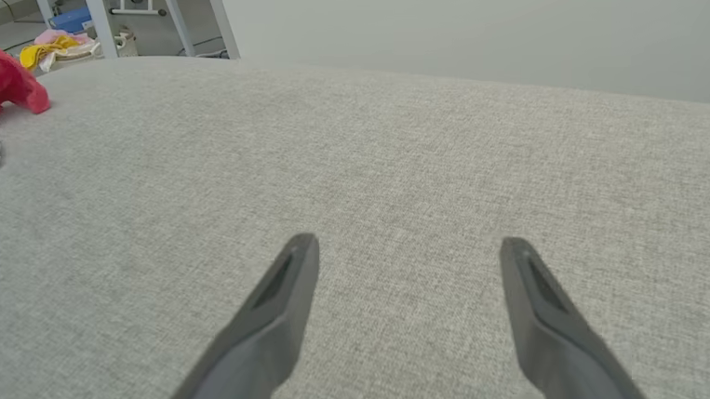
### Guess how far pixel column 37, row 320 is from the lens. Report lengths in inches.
8

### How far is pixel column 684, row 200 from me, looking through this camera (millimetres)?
182

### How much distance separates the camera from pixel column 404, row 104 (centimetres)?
30

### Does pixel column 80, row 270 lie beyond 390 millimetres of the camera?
Nope.

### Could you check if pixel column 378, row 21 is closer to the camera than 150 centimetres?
Yep.

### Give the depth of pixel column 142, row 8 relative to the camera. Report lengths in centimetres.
232

